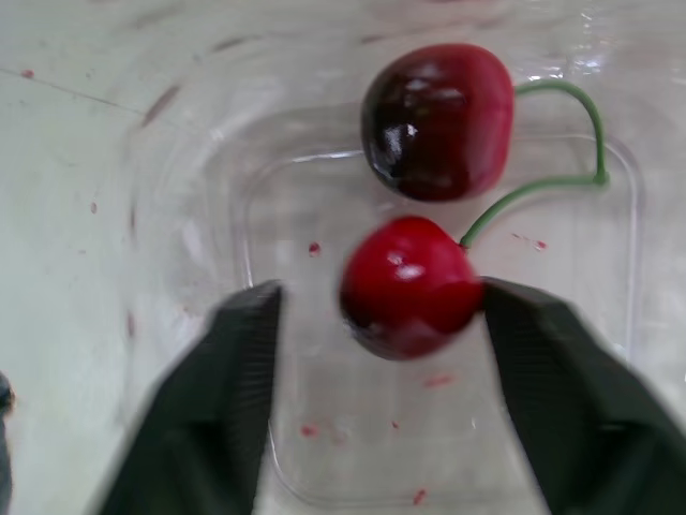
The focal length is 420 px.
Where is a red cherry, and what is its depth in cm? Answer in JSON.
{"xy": [411, 292], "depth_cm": 8.7}
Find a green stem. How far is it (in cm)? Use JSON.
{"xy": [598, 177], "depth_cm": 10.0}
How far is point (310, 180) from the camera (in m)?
0.102
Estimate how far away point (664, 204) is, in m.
0.101
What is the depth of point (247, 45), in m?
0.096
